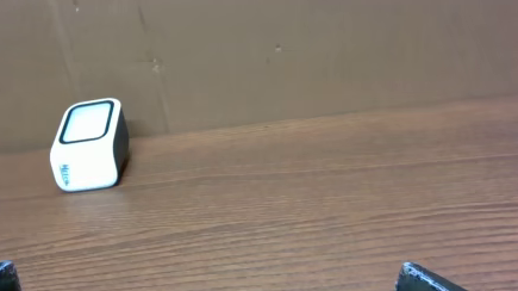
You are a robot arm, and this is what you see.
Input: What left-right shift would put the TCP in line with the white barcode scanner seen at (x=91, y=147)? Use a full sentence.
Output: Centering the tool tip on the white barcode scanner seen at (x=91, y=147) calls for a sideways translation of 15.4 centimeters left.
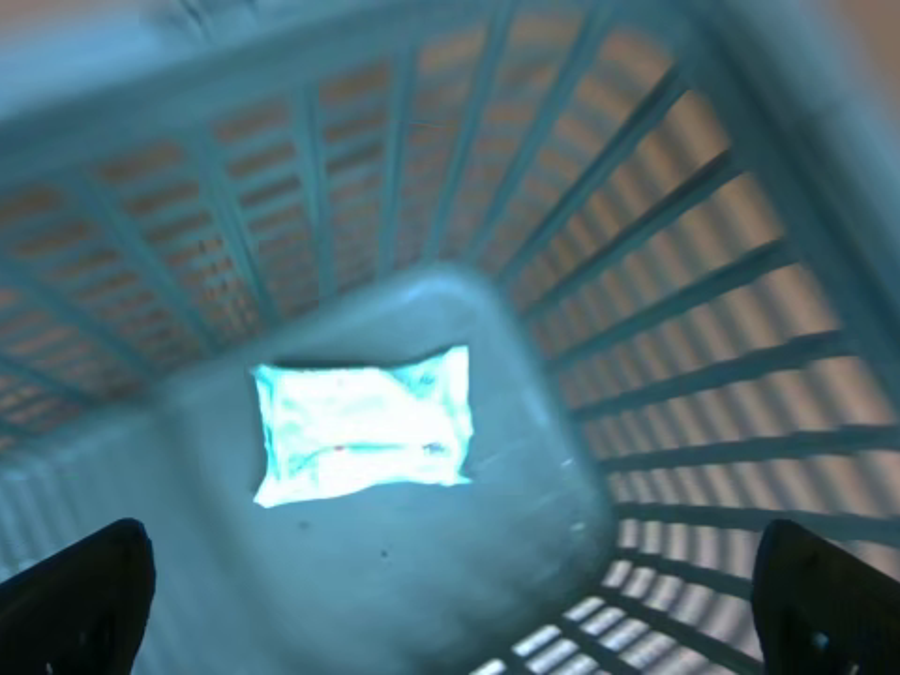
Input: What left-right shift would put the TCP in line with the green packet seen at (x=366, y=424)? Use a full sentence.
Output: Centering the tool tip on the green packet seen at (x=366, y=424) calls for a sideways translation of 4.3 centimeters left.
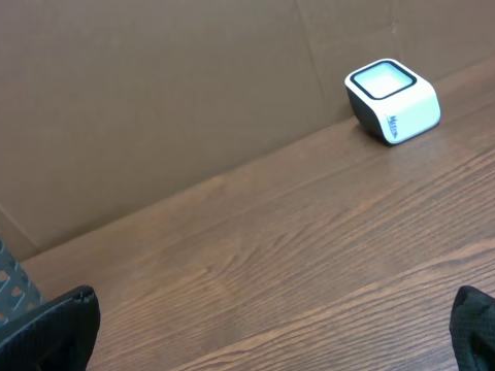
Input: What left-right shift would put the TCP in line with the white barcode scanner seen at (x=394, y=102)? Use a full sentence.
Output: Centering the tool tip on the white barcode scanner seen at (x=394, y=102) calls for a sideways translation of 17.3 centimeters right.
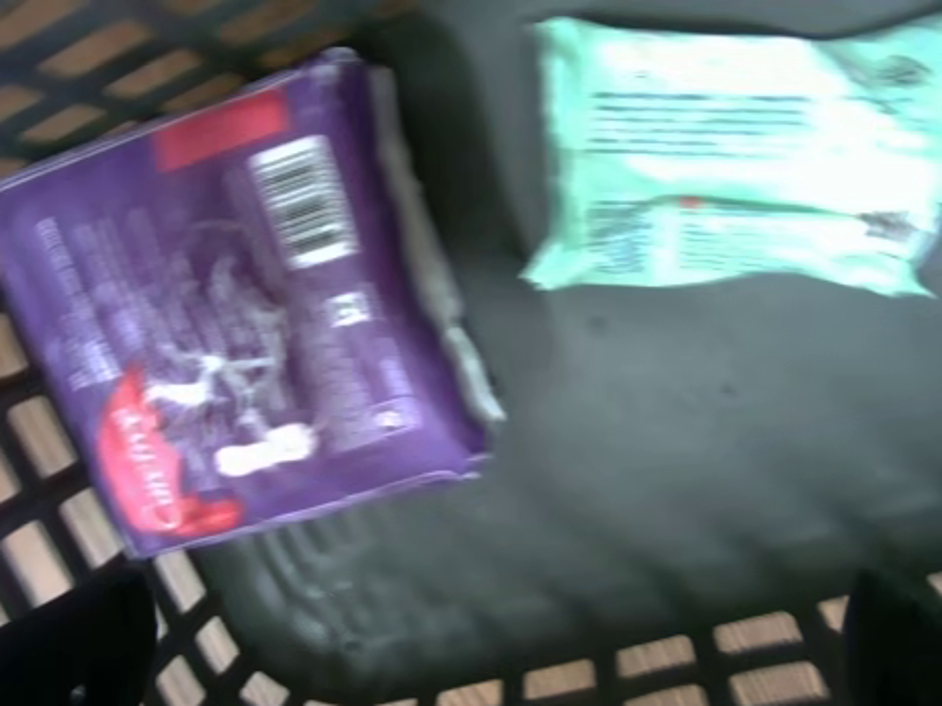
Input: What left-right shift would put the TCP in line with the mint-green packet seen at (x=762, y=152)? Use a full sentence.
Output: Centering the tool tip on the mint-green packet seen at (x=762, y=152) calls for a sideways translation of 8.0 centimeters right.
